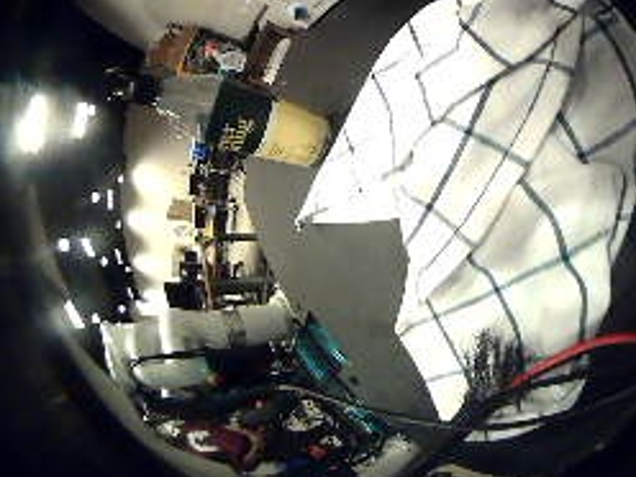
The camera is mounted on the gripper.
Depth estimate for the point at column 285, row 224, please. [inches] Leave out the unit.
14.2

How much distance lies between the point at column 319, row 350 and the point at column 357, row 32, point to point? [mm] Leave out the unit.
598

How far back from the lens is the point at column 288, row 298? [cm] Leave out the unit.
36.5

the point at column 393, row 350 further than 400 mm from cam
No.

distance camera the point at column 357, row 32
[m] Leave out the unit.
0.185

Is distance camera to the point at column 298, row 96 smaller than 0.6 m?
Yes.

